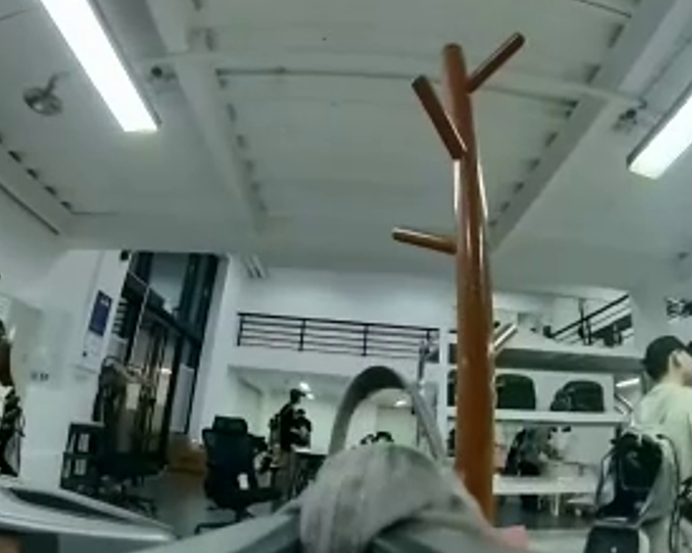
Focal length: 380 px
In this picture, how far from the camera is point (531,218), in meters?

2.439 meters

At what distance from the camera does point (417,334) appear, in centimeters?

431.2 centimeters

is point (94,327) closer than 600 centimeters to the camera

Yes

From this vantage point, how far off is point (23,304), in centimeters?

215.2 centimeters

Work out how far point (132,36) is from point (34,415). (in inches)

102.2 inches

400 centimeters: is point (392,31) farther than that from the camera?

No

